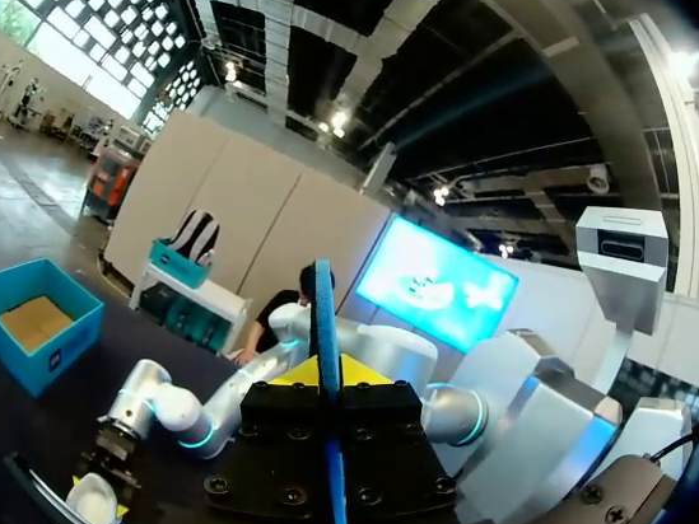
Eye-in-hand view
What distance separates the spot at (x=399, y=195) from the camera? The depth is 761.9 cm.
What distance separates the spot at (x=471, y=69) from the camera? The depth is 336.1 cm.
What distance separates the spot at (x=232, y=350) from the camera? The depth is 165.8 cm.
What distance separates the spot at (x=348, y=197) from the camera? The depth is 214.5 cm.
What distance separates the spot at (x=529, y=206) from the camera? The depth is 541.2 cm.
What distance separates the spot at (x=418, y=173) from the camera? The depth is 651.8 cm.
